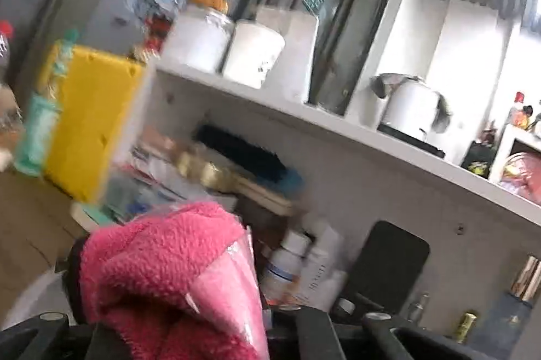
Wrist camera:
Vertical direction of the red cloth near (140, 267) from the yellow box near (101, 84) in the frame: down
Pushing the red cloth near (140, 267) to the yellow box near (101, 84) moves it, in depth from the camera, farther
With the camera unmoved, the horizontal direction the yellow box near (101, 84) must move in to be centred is right.
